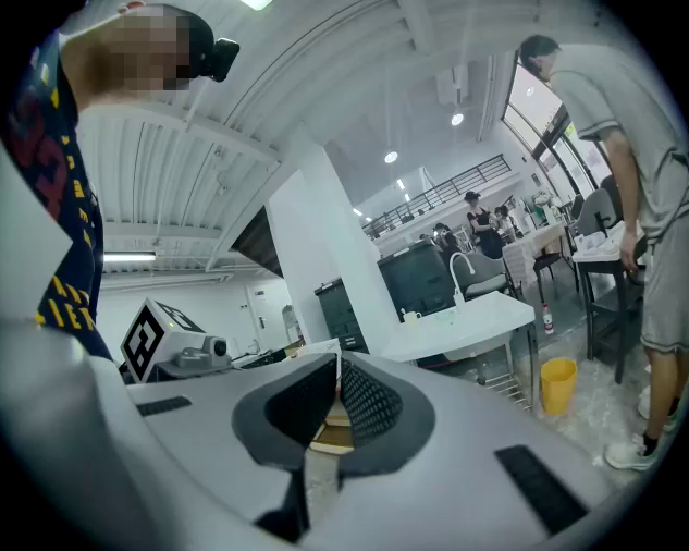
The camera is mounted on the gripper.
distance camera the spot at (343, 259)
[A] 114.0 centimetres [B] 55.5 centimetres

[A] 114.0 centimetres

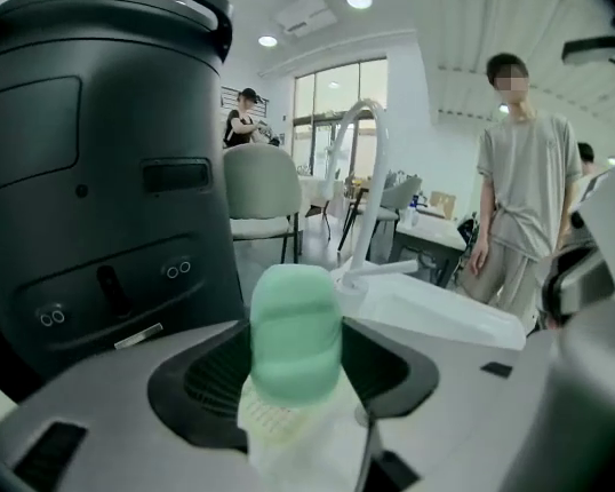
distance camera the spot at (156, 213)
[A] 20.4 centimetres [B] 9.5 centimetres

[A] 20.4 centimetres

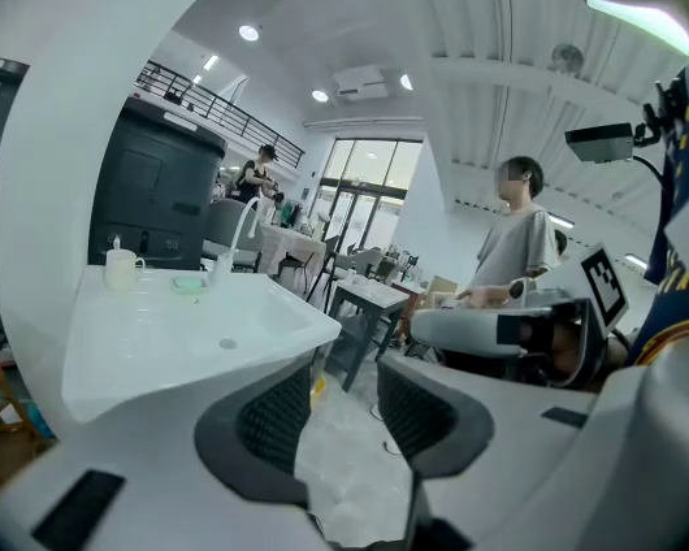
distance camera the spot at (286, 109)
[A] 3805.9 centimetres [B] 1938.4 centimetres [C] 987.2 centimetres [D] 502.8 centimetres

[D] 502.8 centimetres

